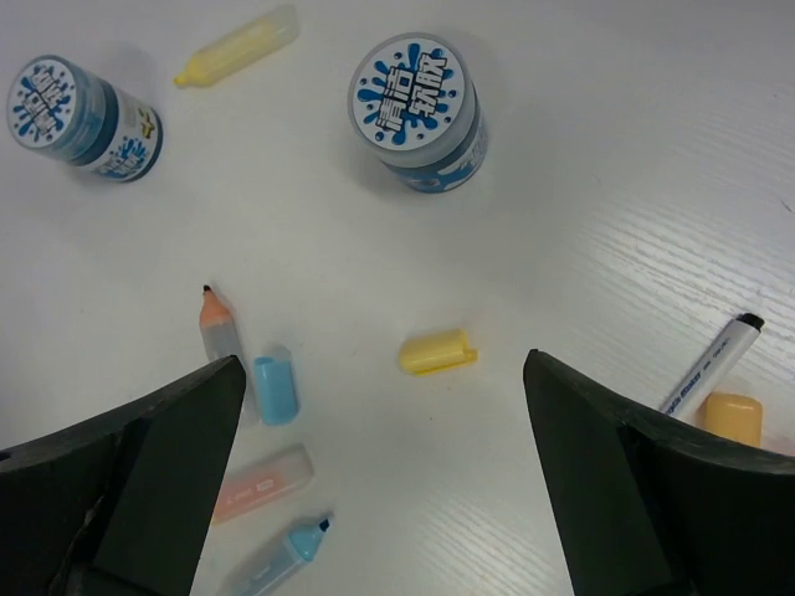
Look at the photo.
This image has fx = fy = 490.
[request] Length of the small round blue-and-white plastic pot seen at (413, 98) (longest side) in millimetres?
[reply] 86 millimeters
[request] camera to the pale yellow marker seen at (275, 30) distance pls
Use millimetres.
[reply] 335 millimeters
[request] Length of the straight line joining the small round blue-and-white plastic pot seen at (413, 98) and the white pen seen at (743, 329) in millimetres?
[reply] 209 millimeters
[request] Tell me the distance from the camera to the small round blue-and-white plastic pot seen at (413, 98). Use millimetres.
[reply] 242 millimeters
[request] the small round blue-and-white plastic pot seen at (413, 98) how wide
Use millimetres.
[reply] 60 millimeters
